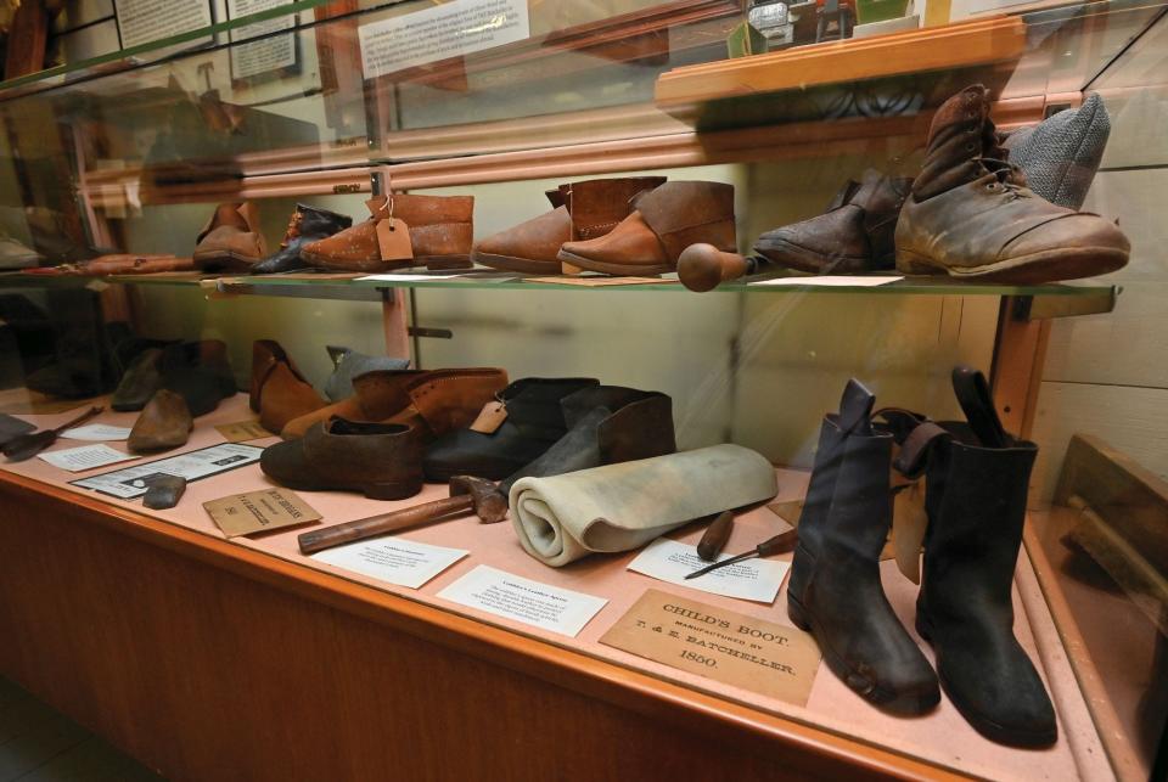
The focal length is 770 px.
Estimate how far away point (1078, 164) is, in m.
0.57
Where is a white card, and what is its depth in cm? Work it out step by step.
Location: (524, 600)
Opposite edges: (442, 590), (595, 614)
Span in the image = √((595 − 442)² + (614 − 590)²) = 155 px
Real span ≈ 12.2 cm
Depth = focal length × real span / span in the image = 770 × 12.2 / 155 = 60.6 cm
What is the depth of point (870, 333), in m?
0.87
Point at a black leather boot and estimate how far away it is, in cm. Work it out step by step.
Location: (981, 575)
Opposite edges: (959, 367), (995, 740)
Span in the image = √((995 − 959)² + (740 − 367)²) = 375 px
Real span ≈ 24.1 cm
Depth = focal length × real span / span in the image = 770 × 24.1 / 375 = 49.5 cm
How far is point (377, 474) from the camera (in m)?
0.81
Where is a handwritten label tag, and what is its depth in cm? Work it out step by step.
Location: (719, 646)
Opposite edges: (619, 619), (816, 670)
Span in the image = √((816 − 619)² + (670 − 619)²) = 203 px
Real span ≈ 14.2 cm
Depth = focal length × real span / span in the image = 770 × 14.2 / 203 = 53.9 cm
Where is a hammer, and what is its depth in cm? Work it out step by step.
Location: (416, 515)
Opposite edges: (299, 541), (501, 495)
Span in the image = √((501 − 299)² + (541 − 495)²) = 207 px
Real span ≈ 20.4 cm
Depth = focal length × real span / span in the image = 770 × 20.4 / 207 = 75.9 cm
